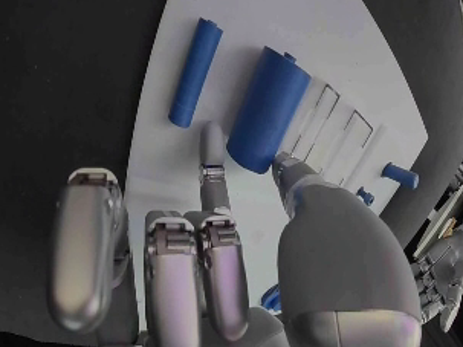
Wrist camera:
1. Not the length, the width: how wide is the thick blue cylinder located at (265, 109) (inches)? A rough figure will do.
Best guess: 1 in.
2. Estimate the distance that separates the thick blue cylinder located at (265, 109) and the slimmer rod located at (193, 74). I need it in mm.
I'd say 43 mm.
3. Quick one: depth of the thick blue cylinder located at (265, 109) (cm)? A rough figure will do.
11 cm or so.
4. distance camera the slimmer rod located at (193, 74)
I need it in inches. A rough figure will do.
Its depth is about 4 in.
